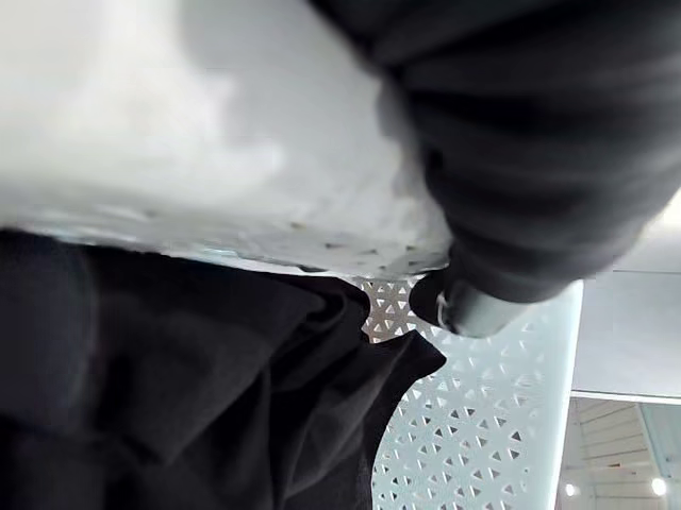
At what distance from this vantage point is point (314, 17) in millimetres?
47

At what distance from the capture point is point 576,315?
139mm

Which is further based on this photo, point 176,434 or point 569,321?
point 569,321

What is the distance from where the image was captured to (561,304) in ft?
0.46

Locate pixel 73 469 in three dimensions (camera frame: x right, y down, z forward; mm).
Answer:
(-49, 37, 57)

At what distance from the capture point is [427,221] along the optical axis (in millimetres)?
78

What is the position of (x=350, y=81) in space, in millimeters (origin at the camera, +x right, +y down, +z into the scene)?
(0, -32, 54)

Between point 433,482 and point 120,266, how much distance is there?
0.18 m

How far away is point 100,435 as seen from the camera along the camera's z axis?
0.06 m

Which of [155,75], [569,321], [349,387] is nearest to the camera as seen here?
[155,75]

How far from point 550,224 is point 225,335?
7.0cm

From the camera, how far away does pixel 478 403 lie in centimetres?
16.3

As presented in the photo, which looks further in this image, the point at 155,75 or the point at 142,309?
the point at 142,309

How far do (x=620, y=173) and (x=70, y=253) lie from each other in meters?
0.10

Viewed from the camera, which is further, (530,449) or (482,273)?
(530,449)

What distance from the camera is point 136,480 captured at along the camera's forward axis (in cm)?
6.3

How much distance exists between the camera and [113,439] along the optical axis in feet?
0.20

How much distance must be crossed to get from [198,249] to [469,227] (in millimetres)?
62

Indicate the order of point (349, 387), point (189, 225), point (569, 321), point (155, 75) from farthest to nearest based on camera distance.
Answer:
point (569, 321) → point (349, 387) → point (189, 225) → point (155, 75)

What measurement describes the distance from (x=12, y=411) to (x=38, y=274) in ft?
0.08

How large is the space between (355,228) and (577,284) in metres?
0.12

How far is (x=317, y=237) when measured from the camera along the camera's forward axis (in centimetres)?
7.4

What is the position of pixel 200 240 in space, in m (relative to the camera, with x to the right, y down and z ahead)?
(-0.033, -0.006, 0.072)
